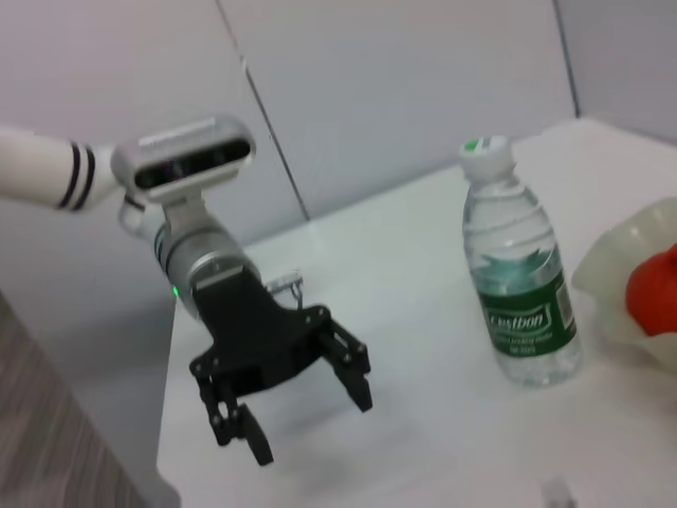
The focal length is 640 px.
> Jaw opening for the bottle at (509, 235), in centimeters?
5.6
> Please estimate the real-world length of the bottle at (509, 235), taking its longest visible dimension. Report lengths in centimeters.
17.5
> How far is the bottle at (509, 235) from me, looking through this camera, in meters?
0.400
